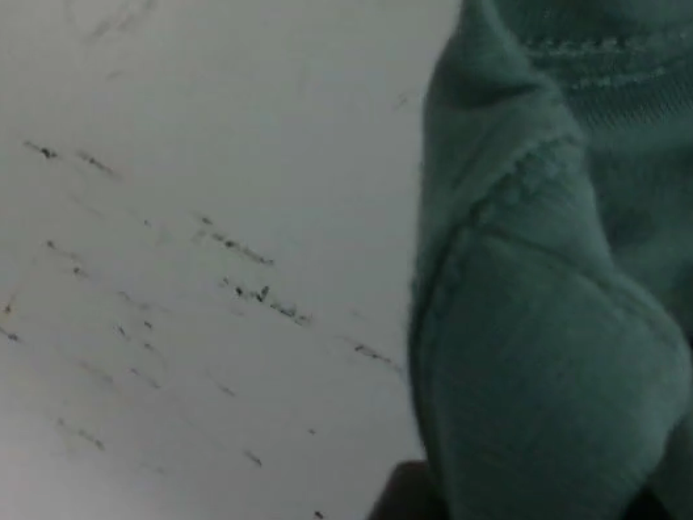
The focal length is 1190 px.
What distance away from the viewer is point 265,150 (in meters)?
0.227

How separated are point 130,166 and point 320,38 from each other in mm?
45

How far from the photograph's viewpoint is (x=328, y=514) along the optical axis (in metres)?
0.210

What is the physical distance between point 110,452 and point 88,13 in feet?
0.290

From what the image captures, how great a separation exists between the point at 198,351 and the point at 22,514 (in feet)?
0.152

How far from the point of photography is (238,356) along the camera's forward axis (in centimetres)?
22.2

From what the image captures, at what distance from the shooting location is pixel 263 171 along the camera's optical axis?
227 millimetres

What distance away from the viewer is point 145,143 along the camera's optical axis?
0.238 meters

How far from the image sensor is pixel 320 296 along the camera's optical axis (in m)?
0.217

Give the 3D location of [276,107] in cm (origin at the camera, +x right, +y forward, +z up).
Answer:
(-1.3, 22.8, 2.9)

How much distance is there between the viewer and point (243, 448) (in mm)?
219

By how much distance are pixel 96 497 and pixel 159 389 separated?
2.3 cm

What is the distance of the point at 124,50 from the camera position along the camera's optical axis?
0.244 meters

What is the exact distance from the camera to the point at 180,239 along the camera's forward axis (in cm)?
23.1

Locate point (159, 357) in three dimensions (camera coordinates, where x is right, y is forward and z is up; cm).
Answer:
(-3.5, 22.9, -1.8)

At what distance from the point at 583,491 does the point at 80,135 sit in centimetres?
17.5

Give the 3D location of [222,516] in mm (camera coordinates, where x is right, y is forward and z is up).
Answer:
(-22, 218, -46)
